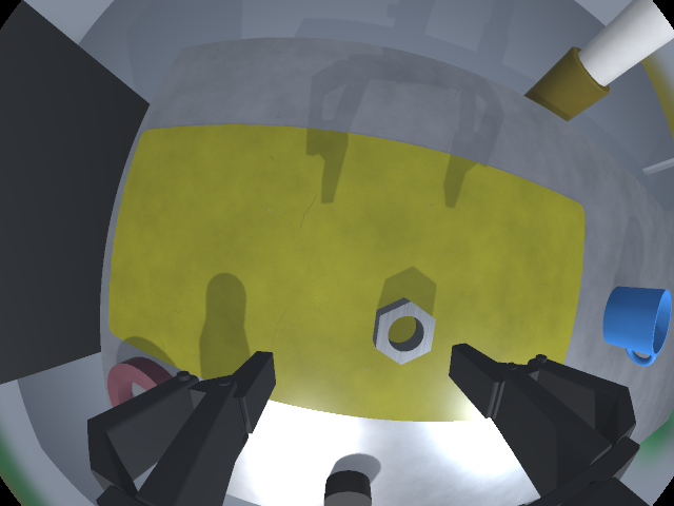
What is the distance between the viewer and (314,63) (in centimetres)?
18.9

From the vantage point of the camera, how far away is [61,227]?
23.2cm

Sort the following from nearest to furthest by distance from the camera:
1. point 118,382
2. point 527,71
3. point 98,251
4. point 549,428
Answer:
1. point 549,428
2. point 118,382
3. point 98,251
4. point 527,71

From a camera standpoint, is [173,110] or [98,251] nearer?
[173,110]

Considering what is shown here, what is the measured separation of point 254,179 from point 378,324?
0.141 m

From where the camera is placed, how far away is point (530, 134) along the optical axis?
0.179m

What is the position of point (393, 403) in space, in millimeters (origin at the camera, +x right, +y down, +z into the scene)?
(45, 120, 173)

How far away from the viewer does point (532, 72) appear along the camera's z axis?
992mm

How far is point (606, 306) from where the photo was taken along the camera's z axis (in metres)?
0.167

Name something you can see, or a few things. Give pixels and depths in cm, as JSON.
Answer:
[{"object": "nut", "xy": [413, 343], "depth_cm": 16.4}, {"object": "cylinder", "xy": [348, 489], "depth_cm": 14.7}]

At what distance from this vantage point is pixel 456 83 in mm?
184

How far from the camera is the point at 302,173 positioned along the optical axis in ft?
0.600

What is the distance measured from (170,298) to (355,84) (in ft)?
0.811

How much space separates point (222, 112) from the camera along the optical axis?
19.0 centimetres

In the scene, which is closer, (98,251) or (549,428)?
(549,428)

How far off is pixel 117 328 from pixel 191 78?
10.96 inches

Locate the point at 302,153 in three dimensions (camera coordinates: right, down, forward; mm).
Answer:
(-27, -77, 184)

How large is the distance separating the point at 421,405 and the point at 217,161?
0.264 meters
